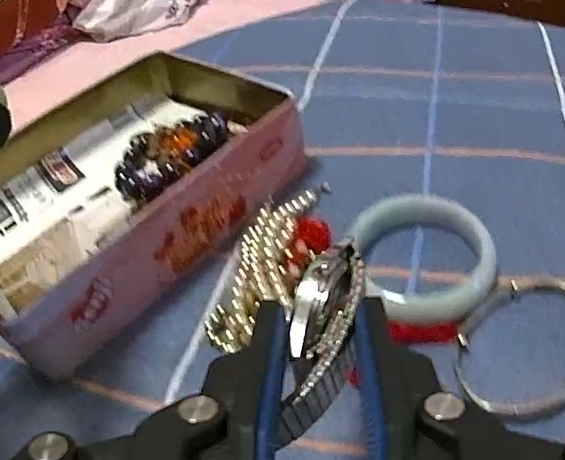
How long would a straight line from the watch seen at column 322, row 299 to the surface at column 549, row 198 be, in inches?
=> 7.2 inches
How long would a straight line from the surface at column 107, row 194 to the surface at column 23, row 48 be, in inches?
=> 30.9 inches
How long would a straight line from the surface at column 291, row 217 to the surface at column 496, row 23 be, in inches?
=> 11.0 inches
